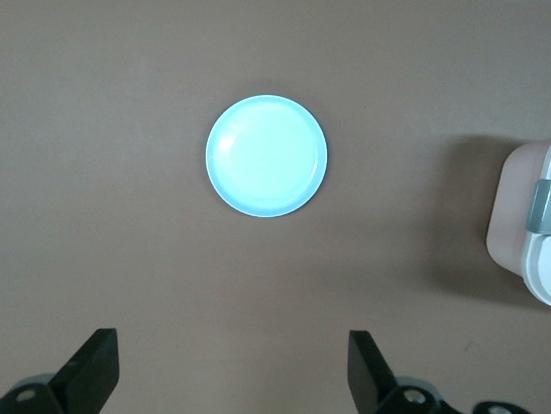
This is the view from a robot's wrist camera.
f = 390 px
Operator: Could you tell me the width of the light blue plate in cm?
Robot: 18.7
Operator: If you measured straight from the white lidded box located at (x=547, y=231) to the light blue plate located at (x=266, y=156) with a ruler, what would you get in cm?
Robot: 37.7
